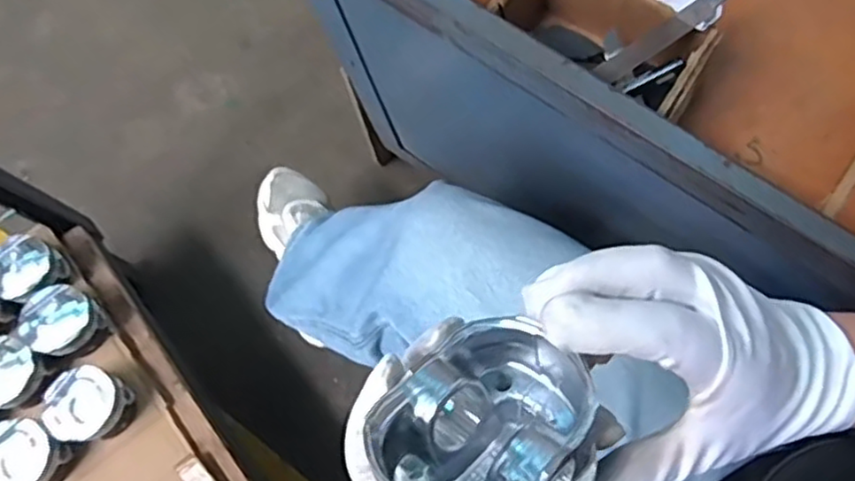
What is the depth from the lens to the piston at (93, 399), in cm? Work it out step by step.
Edge pixels: (40, 404), (135, 404)
True size parallel to the image plane ≈ 11.8 cm
Apparent size = 135 - 40 = 95 px
Focal length ≈ 680 px
Distance from the camera = focal length × true size / apparent size = 680 × 11.8 / 95 = 84.5 cm
